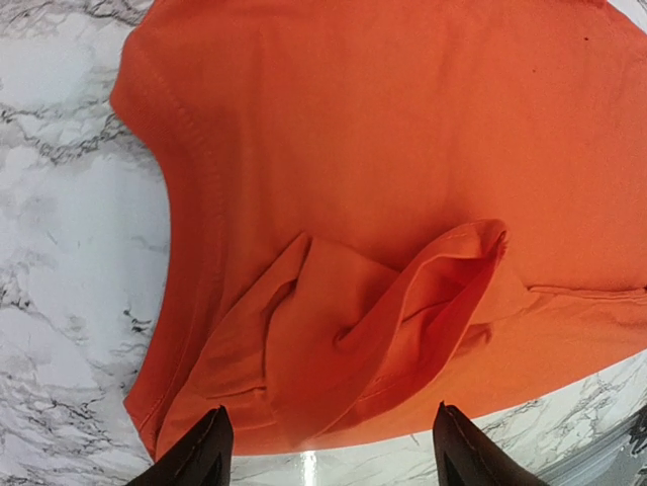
viewer distance to point column 229, row 407 ... 0.154 meters
farther from camera (point column 117, row 15 vs point column 55, row 407) ... point column 55, row 407
point column 122, row 232 depth ... 0.141 meters
